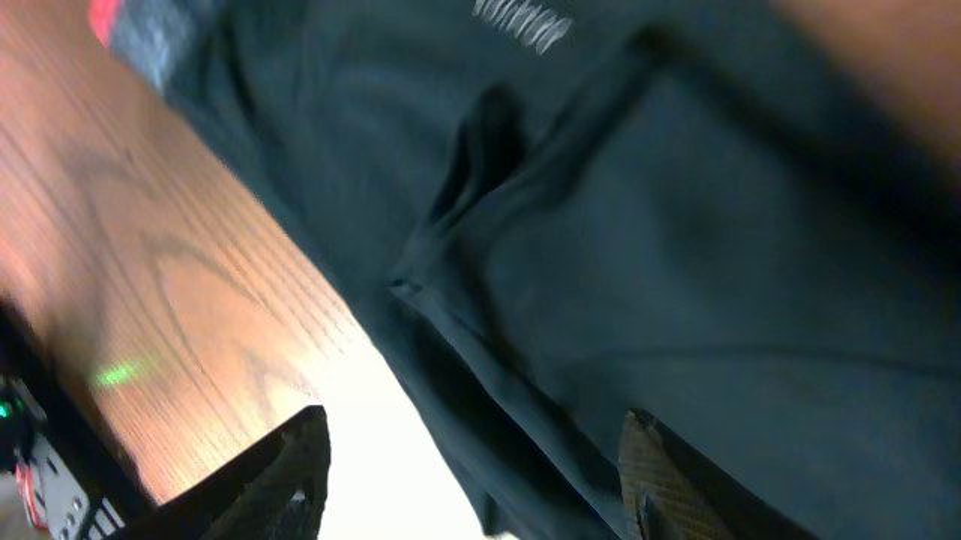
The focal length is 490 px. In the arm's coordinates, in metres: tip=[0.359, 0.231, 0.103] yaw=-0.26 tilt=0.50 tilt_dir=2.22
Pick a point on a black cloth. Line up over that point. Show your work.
Black cloth: at (608, 209)
Going straight down, the gripper lands at: (589, 320)
Error right in the image ~ 0.008 m
Error up in the image ~ 0.045 m
Image right, in the arm's axes = (cos(yaw), sin(yaw)) = (cos(-0.26), sin(-0.26)) = (0.966, -0.257)
Image up, in the arm's axes = (-sin(yaw), cos(yaw)) = (0.257, 0.966)
Move = error right * image right + error up * image up = 0.008 * (0.966, -0.257) + 0.045 * (0.257, 0.966) = (0.019, 0.041) m
New position = tip + move = (0.359, 0.231) + (0.019, 0.041) = (0.378, 0.272) m
Distance to move = sqrt(0.019**2 + 0.041**2) = 0.045 m
Lined up before moving (within 0.02 m)? 0.045 >= 0.02, so no
